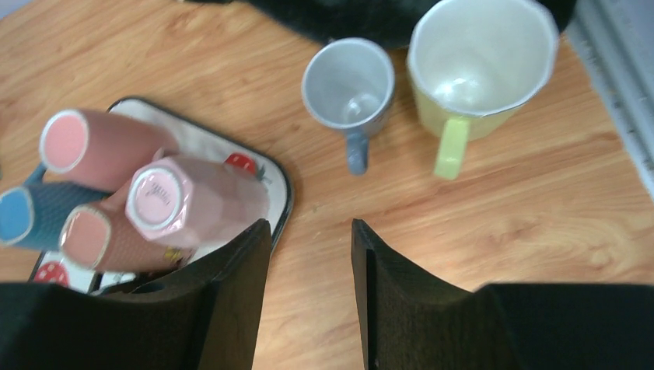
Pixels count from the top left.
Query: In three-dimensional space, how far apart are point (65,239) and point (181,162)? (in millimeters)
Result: Around 127 mm.
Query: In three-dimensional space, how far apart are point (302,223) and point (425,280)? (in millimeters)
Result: Around 262 mm.
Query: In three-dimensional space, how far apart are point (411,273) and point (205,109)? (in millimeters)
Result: Around 352 mm.
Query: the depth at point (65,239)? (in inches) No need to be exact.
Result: Around 11 in.
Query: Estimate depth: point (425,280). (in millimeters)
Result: Around 80 mm.
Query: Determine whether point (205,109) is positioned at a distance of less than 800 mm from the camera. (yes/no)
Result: Yes.
